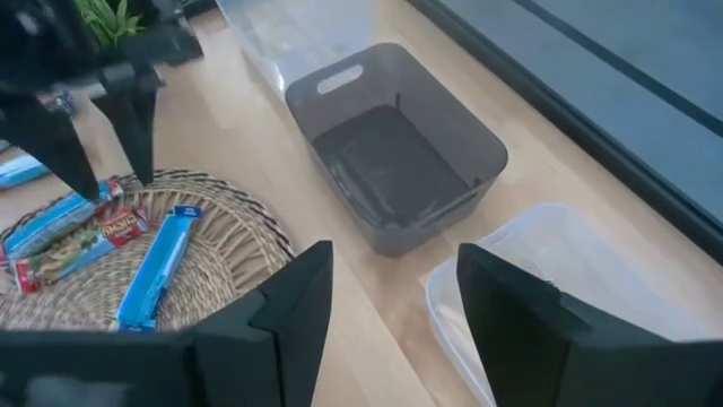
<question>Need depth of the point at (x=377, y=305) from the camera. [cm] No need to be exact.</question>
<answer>34 centimetres</answer>
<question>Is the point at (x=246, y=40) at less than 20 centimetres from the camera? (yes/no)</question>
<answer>no</answer>
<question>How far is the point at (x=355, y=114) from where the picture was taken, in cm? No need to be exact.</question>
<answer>44 centimetres</answer>
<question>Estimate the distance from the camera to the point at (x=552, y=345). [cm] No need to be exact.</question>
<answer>6 centimetres</answer>
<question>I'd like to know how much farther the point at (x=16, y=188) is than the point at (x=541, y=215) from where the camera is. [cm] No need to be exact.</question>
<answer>6 centimetres</answer>
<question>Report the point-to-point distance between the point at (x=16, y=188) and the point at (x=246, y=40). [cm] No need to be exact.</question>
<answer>33 centimetres</answer>
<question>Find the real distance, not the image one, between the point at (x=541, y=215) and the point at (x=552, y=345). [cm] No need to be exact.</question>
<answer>34 centimetres</answer>
